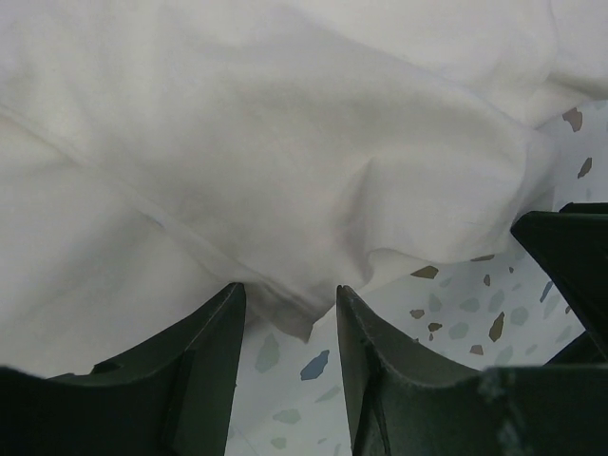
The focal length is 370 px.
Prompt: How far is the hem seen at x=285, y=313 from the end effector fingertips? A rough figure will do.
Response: About 2 centimeters.

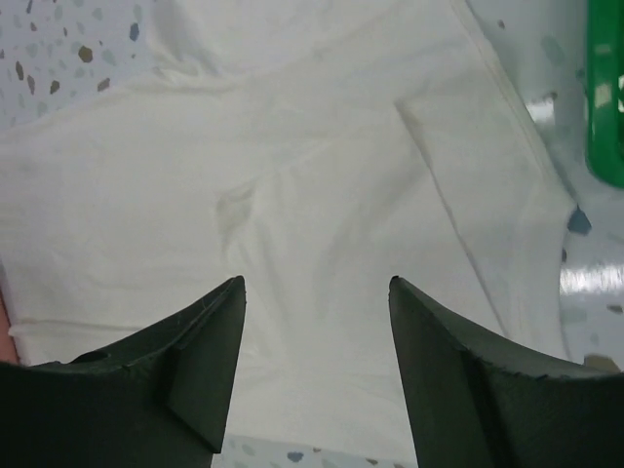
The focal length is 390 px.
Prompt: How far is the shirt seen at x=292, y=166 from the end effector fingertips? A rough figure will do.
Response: About 18 centimeters.

